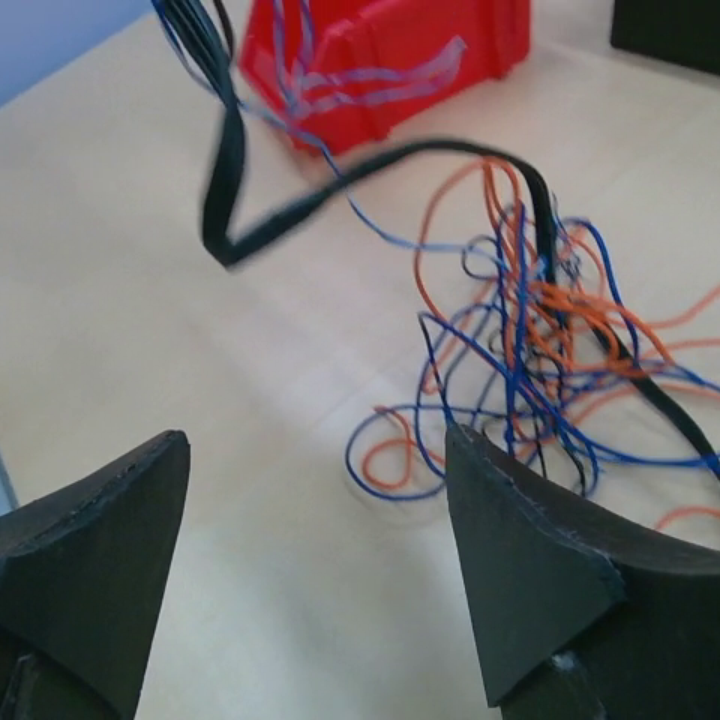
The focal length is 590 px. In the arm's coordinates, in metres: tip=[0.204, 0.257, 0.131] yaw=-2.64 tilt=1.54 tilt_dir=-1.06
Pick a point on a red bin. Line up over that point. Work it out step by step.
Red bin: at (371, 63)
Where the gripper would land: (394, 578)
Offset right in the picture ≈ 0.019 m (measured in the arm's xy plane; from this camera angle, the point appears left of the landing spot)
Offset up in the picture ≈ 0.263 m
Picture right, in the arm's axes = (cos(yaw), sin(yaw)) = (cos(-2.64), sin(-2.64)) = (-0.877, -0.481)
Picture up, in the arm's axes = (-sin(yaw), cos(yaw)) = (0.481, -0.877)
Move = offset right × picture right + offset up × picture up = 0.019 × (-0.877, -0.481) + 0.263 × (0.481, -0.877) = (0.110, -0.240) m
Target = tip + move = (0.204, 0.257) + (0.110, -0.240) = (0.314, 0.017) m
Distance to move = √(0.110² + (-0.240)²) = 0.264 m
Already lined up (within 0.02 m)? 0.264 ≥ 0.02, so no
